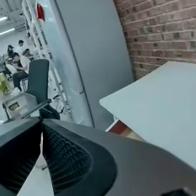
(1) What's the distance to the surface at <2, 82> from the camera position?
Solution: 271.9 centimetres.
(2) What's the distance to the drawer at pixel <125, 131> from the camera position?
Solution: 81.5 centimetres.
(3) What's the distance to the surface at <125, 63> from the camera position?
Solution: 114.8 centimetres.
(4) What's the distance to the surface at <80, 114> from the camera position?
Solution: 121.4 centimetres.
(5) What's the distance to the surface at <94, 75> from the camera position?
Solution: 100.7 centimetres.
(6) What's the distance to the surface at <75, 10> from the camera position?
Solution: 75.2 centimetres.
